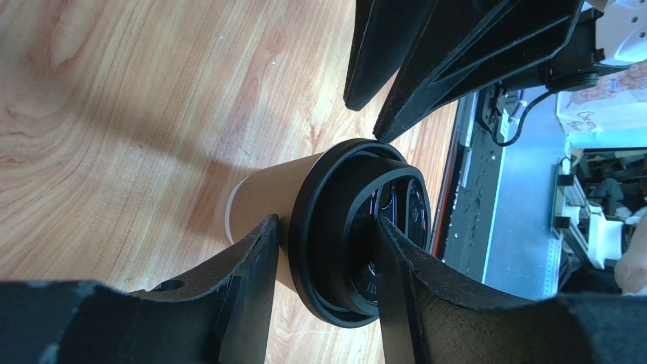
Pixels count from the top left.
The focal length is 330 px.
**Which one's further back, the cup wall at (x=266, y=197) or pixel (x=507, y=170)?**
pixel (x=507, y=170)

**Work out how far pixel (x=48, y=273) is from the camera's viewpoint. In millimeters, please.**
150 mm

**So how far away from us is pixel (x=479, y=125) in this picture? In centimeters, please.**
47.3 cm

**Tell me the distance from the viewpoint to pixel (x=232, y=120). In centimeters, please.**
21.2 cm

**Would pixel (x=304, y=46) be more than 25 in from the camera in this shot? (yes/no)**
no

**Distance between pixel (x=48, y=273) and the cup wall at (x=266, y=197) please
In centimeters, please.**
10.5 cm

